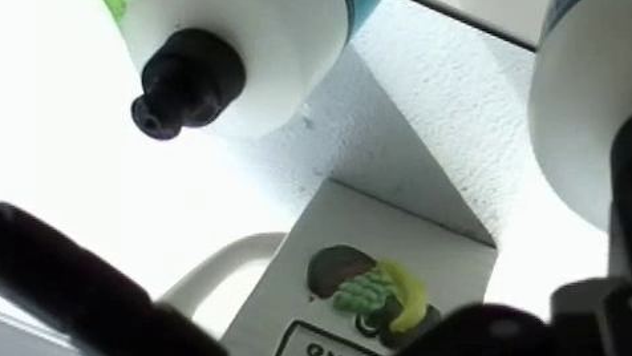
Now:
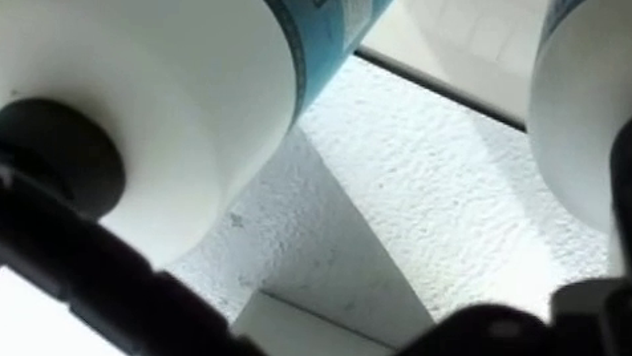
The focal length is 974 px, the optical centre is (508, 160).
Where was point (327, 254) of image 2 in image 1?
[379, 148]
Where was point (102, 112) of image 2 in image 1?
[230, 38]
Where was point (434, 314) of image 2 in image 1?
[463, 193]
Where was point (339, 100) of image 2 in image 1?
[382, 27]
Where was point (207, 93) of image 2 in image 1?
[292, 24]
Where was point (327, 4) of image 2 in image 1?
out of view
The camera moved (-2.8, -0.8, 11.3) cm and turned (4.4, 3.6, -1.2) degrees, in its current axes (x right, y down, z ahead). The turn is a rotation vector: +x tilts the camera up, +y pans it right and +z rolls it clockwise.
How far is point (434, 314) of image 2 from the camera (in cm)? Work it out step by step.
Match in image 1: (463, 193)
Lens distortion: small
With the camera's turn undone = (463, 193) rotated by (-4.4, -3.6, 1.2) degrees = (399, 267)
Shift in y = 267 − 314 = -47 px
Pixels from centre = 267 − 160 = 107 px
Depth = (focal length × move down − pixels from centre × move ahead) / shift = (974 × (-0.8) − 107 × 11.3) / (-47) = (-779.2 − 1209.1) / (-47) = -1988.3 / (-47) = 42.3 cm
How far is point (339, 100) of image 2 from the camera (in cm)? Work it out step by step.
Match in image 1: (382, 27)
Lens distortion: small
With the camera's turn undone = (382, 27) rotated by (-4.4, -3.6, 1.2) degrees = (322, 98)
Shift in x = 322 − 339 = -17 px
Pixels from centre = 322 − 508 = -186 px
Depth = (focal length × move right − pixels from centre × move ahead) / shift = (974 × (-2.8) − (-186) × 11.3) / (-17) = (-2727.2 − (-2101.8)) / (-17) = -625.4 / (-17) = 36.8 cm
